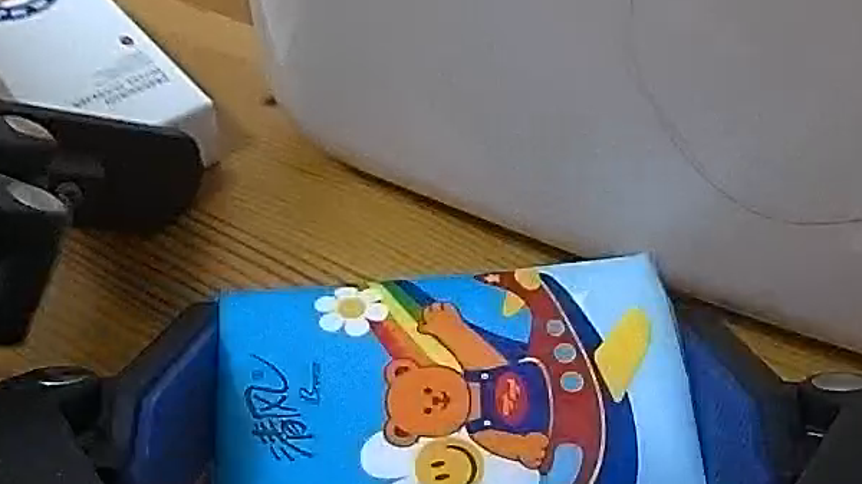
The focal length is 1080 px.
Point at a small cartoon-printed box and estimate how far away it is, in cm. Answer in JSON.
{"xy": [457, 437], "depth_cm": 11.9}
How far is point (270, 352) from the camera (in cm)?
12.7
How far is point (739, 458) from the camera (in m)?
0.105
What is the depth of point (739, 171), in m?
0.142
